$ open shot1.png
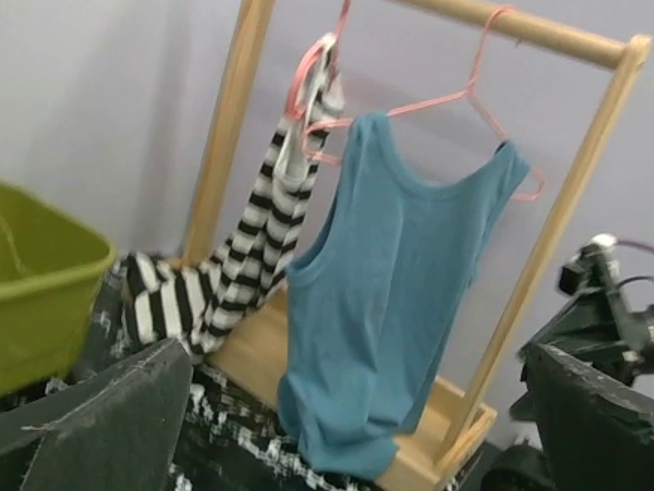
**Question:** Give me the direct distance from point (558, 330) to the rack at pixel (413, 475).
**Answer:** Estimated: 33.2 cm.

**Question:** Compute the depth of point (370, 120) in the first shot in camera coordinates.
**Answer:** Approximately 64.3 cm.

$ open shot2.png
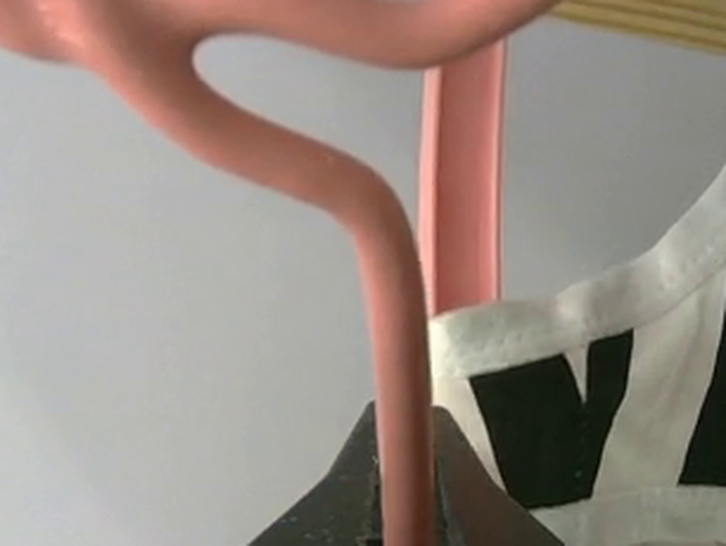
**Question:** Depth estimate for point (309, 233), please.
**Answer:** The depth is 54.6 cm.

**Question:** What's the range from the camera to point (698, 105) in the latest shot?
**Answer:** 57.3 cm from the camera.

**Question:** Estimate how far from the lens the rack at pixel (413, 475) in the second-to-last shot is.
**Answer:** I'd estimate 70.1 cm.

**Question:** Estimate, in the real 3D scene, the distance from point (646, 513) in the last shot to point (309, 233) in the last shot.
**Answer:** Straight line: 38.8 cm.

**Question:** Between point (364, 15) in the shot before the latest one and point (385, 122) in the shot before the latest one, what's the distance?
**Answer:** That's roughly 41.1 cm.

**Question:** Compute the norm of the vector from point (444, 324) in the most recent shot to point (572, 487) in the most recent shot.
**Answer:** Just about 4.0 cm.

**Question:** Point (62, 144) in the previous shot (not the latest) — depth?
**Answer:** Roughly 89.6 cm from the viewpoint.

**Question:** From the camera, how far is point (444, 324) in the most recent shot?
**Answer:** Maybe 17.2 cm.

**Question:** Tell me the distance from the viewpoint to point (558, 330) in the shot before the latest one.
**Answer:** The depth is 46.1 cm.

